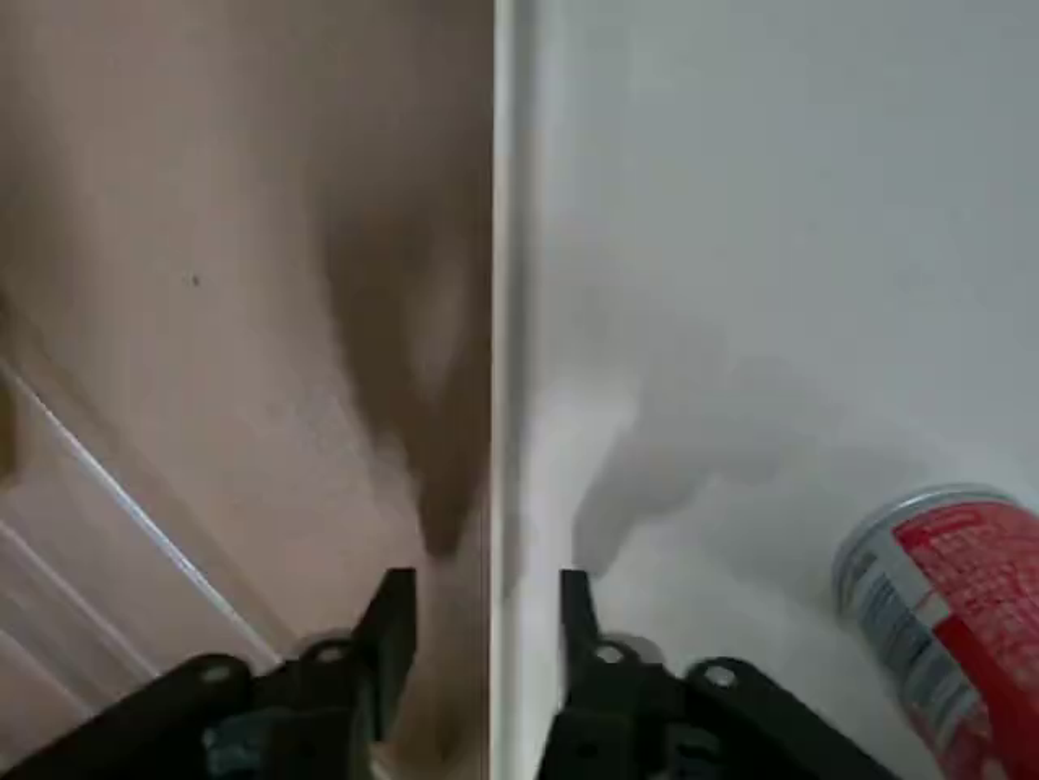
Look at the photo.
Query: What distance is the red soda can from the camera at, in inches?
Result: 5.4
